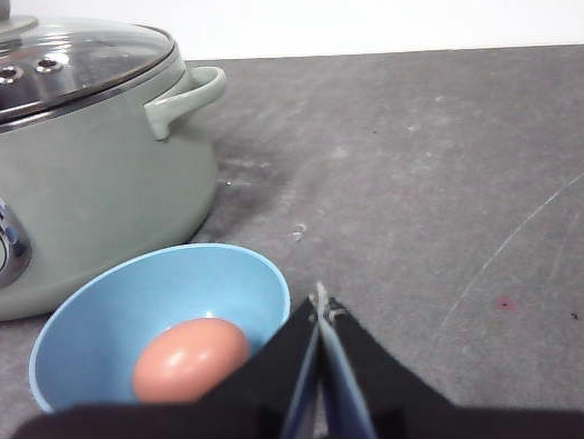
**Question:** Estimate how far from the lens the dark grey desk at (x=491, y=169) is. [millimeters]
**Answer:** Approximately 420 mm.

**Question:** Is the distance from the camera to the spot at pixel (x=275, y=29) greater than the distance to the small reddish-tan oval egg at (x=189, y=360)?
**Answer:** Yes.

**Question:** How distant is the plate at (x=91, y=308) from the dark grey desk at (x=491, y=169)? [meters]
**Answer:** Approximately 0.326 m.

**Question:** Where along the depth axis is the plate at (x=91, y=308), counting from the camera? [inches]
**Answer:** Approximately 10.8 in.

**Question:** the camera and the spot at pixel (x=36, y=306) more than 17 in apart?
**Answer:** No.

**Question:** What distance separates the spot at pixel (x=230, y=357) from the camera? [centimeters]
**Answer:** Approximately 25.0 cm.

